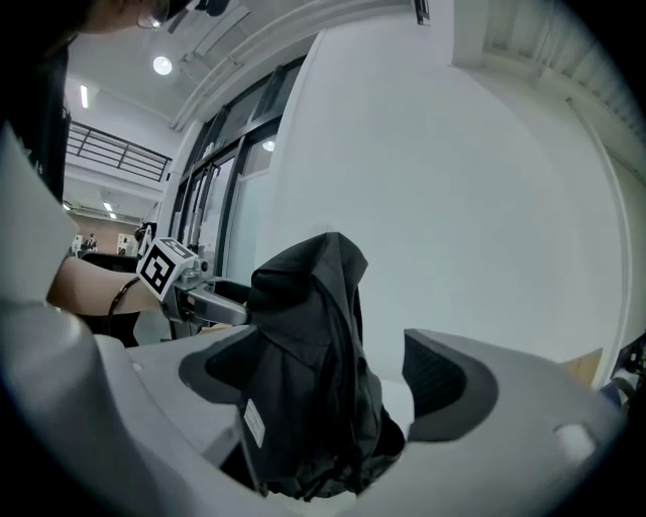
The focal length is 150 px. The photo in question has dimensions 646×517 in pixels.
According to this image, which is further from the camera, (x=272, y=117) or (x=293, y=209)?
(x=272, y=117)

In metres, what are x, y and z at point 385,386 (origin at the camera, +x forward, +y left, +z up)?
(0.384, -0.194, -0.420)

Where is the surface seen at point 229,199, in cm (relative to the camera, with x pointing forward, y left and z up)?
(145.4, 103.4, 61.4)

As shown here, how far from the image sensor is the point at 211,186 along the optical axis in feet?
6.03

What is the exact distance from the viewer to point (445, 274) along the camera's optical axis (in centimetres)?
42.6

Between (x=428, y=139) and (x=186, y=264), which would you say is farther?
(x=428, y=139)

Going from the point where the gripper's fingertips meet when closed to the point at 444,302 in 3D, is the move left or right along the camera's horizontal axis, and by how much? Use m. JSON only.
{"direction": "right", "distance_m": 0.401}

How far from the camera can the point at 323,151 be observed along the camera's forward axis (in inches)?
26.31

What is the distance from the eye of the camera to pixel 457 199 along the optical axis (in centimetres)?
42.7

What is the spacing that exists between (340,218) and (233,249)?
1.31 meters

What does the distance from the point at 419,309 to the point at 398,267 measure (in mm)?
161

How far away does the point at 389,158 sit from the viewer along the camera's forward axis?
1.770 ft

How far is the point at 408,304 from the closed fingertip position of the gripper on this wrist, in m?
0.47

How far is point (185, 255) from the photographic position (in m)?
0.19

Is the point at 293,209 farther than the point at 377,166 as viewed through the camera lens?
Yes

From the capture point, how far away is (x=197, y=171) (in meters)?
2.08

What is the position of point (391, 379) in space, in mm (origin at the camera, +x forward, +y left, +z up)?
(431, -237, -440)

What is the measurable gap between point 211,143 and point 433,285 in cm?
327.2

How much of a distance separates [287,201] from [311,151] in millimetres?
291

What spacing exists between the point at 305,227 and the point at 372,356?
23.14 inches

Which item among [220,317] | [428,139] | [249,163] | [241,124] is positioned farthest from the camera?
[241,124]

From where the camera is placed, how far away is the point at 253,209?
1.35 meters

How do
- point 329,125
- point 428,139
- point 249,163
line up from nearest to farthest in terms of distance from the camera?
point 428,139 → point 329,125 → point 249,163

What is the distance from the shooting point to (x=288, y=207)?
28.35 inches

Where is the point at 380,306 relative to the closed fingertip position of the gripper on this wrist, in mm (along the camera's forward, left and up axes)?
(397, -201, -125)

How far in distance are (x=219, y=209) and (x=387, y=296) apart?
200.4cm

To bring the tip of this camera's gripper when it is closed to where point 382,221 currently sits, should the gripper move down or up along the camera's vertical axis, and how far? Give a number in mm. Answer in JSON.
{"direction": "up", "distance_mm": 179}
